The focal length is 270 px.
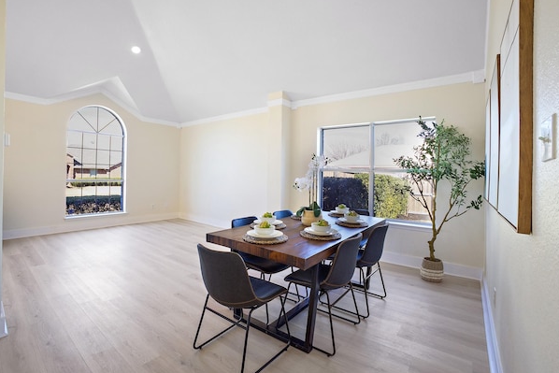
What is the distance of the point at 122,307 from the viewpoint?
2617 millimetres

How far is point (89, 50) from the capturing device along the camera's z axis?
4.64 m

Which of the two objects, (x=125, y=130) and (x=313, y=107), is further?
(x=125, y=130)

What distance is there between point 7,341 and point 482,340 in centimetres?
374

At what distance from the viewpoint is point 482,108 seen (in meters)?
3.55

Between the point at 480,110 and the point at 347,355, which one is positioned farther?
the point at 480,110

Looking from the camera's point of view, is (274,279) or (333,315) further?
(274,279)

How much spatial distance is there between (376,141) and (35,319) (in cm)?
464

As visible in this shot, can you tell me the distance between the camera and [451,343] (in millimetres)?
2198

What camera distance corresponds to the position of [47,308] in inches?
100.0

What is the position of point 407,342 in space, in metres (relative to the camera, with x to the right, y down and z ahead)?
(1.01, 1.24, 2.19)

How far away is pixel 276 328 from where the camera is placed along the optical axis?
2256mm

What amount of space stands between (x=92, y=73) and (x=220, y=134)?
2723mm

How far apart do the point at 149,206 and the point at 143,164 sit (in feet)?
3.49

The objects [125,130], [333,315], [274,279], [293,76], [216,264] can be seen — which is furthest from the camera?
[125,130]

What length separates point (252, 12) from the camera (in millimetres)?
3743

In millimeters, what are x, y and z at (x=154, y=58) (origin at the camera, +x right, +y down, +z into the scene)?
(-2440, -2497, 5253)

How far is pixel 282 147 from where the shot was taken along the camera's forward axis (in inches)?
198

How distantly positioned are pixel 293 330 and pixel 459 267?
2.61 metres

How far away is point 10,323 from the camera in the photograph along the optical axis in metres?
2.26

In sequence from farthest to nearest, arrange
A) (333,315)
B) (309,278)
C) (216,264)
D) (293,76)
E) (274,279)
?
1. (293,76)
2. (274,279)
3. (333,315)
4. (309,278)
5. (216,264)

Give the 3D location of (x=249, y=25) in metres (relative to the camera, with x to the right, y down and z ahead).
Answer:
(-0.45, -2.33, 3.94)

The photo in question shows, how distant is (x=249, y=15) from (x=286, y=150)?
2244 mm
